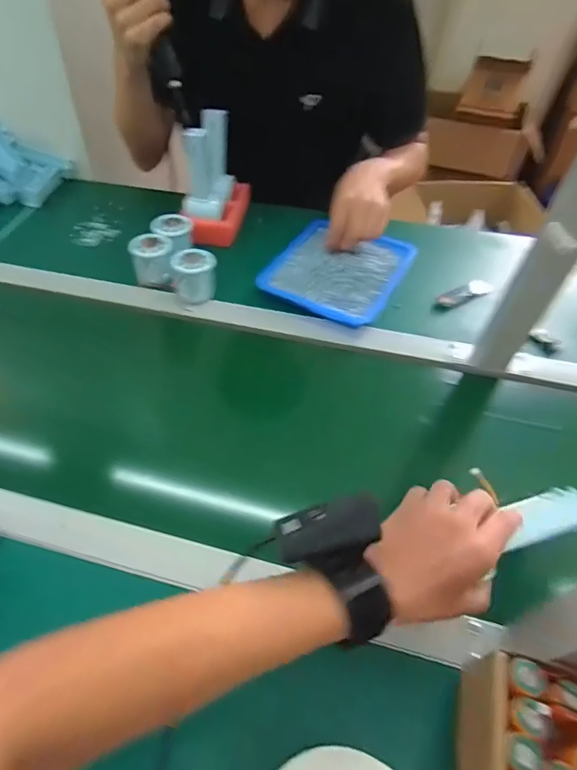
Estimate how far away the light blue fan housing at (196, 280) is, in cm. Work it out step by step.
Endpoints: (193, 247), (193, 306)
True size ≈ 8.4 cm
Size in the image = 306 - 247 = 59 px
Focal length ≈ 450 px
Distance from the camera = focal length · true size / size in the image = 450 · 8.4 / 59 = 64.1 cm
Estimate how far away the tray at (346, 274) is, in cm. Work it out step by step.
Endpoints: (256, 285), (415, 248)
True size ≈ 24.7 cm
Size in the image = √((415 - 256)² + (285 - 248)²) = 163 px
Distance from the camera = focal length · true size / size in the image = 450 · 24.7 / 163 = 68.2 cm
